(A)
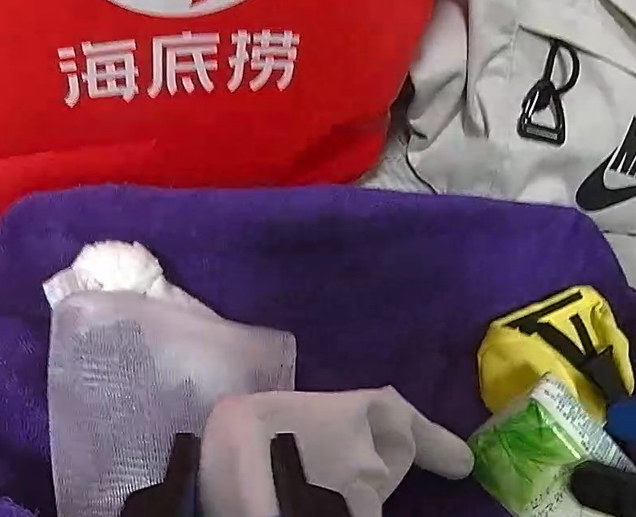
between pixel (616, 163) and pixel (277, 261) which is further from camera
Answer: pixel (616, 163)
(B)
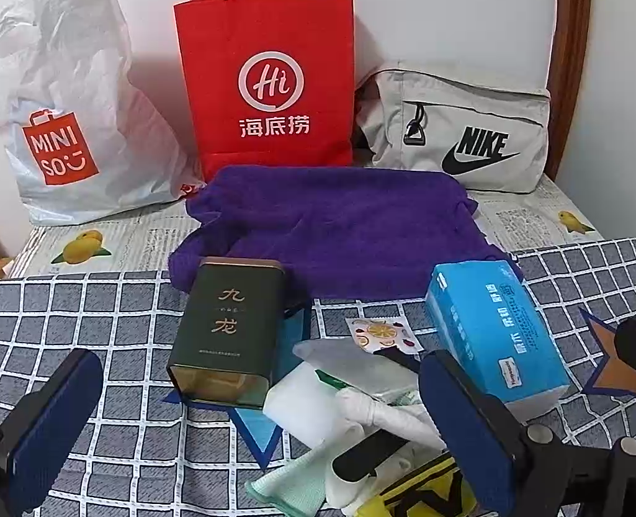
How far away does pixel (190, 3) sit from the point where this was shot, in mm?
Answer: 372
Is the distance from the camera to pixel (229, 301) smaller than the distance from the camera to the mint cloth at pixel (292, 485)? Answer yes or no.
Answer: No.
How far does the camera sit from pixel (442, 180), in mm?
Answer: 526
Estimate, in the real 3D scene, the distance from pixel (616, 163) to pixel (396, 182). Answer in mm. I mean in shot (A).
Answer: 157
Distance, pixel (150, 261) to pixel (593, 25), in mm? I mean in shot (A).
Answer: 288
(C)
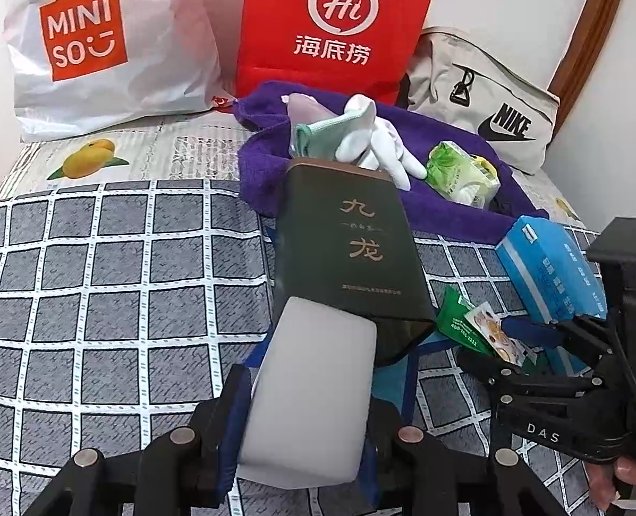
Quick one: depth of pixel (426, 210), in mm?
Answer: 271
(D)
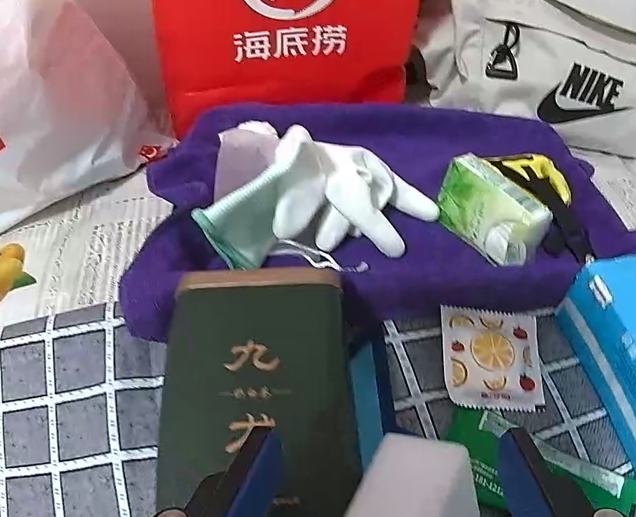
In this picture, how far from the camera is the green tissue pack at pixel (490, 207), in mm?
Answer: 256
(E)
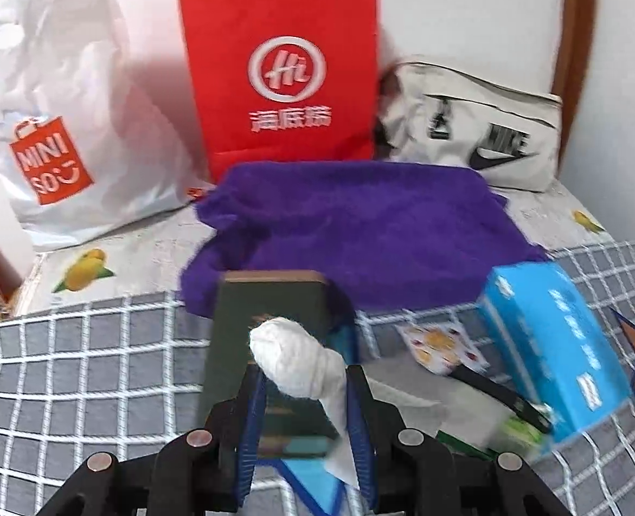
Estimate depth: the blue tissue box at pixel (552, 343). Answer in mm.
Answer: 200
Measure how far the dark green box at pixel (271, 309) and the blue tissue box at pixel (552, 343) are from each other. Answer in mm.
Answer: 210
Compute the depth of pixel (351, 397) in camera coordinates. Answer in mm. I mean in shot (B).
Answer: 245
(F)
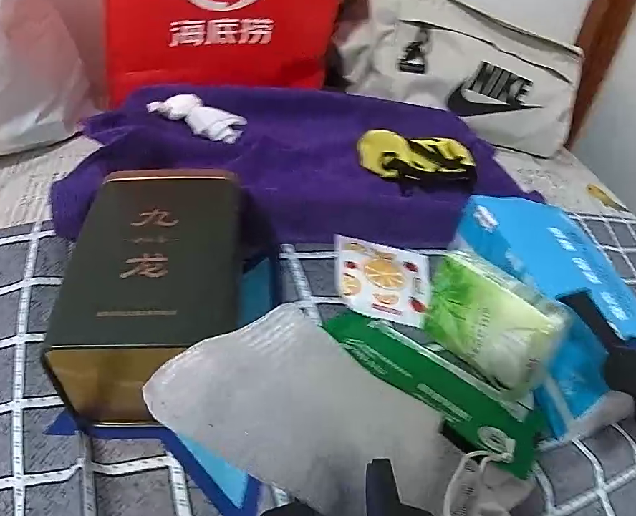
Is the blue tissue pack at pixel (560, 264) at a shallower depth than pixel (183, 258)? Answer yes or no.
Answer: No.
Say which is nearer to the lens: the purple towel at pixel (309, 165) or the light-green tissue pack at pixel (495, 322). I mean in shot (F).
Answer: light-green tissue pack
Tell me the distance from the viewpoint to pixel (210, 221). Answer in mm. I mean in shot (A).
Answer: 212
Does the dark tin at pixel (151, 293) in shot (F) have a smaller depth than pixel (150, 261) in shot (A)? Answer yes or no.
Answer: Yes.
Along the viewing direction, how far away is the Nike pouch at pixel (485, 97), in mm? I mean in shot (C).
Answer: 414
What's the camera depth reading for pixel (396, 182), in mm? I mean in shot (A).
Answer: 317
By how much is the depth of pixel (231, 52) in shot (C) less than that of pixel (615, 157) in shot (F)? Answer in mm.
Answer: 285
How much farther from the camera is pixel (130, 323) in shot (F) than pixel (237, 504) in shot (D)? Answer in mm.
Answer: 70
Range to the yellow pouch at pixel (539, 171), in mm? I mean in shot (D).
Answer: 339
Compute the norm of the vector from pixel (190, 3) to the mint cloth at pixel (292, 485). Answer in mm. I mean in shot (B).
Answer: 505
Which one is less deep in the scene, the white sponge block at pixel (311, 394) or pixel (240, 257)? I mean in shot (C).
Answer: white sponge block at pixel (311, 394)
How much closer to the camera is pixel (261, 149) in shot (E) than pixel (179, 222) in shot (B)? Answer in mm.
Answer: 65
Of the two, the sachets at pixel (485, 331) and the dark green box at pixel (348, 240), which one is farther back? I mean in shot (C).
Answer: sachets
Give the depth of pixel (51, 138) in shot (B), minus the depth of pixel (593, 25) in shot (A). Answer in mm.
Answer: 103
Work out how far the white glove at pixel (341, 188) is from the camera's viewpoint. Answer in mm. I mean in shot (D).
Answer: 259
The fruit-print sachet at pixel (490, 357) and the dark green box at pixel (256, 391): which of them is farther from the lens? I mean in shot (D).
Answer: fruit-print sachet
